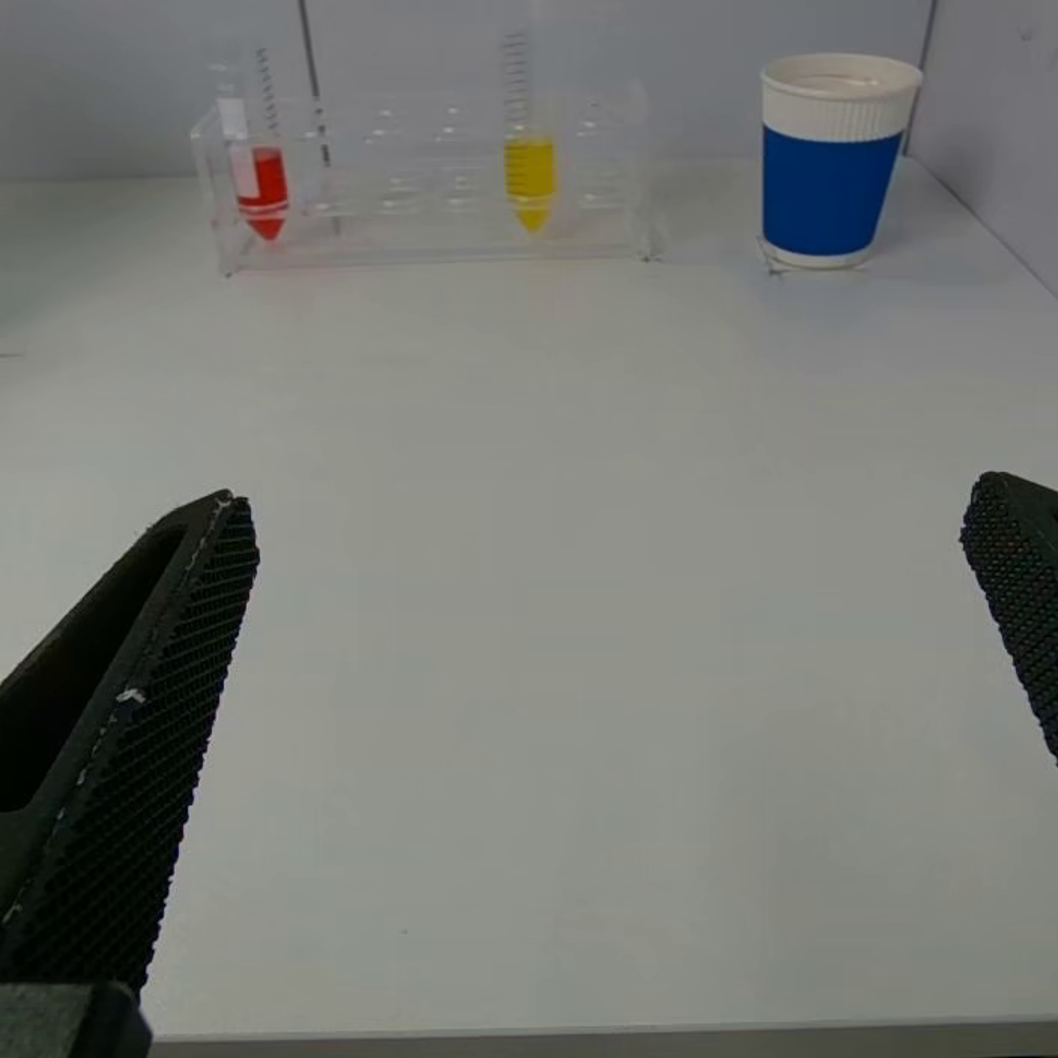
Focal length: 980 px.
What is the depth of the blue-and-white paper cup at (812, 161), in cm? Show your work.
Actual size ~ 6.3 cm
Edges: (764, 161), (894, 161)
Apparent size = 894 - 764 = 130 px
Distance from the camera = focal length * actual size / apparent size = 980 * 6.3 / 130 = 47.5 cm
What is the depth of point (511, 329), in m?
0.475
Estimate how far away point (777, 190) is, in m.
0.503
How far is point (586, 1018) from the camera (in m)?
0.215
